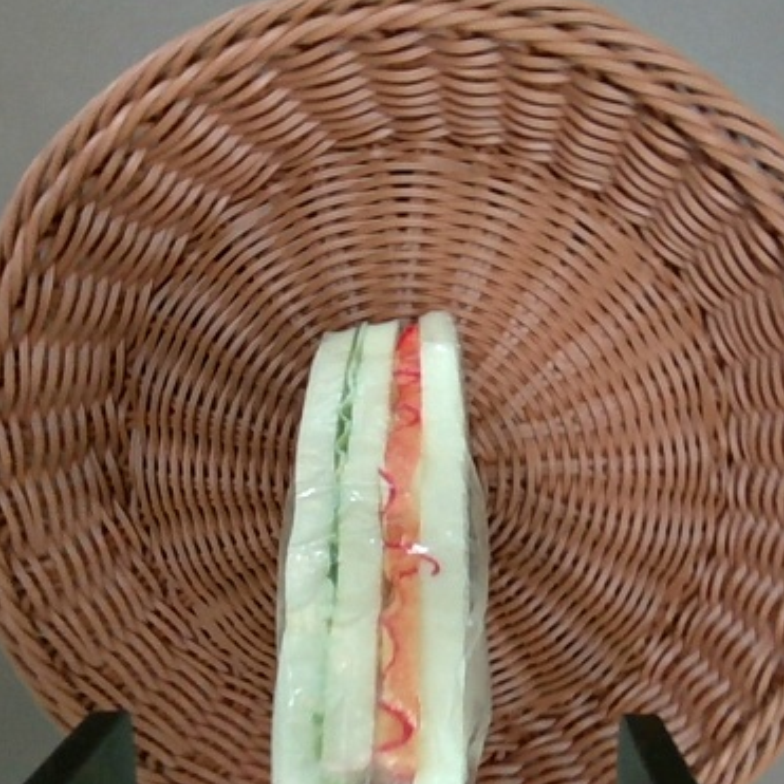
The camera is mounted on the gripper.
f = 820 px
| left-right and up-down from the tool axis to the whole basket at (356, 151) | Left 2 cm and up 14 cm |
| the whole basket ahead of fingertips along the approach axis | 13 cm |
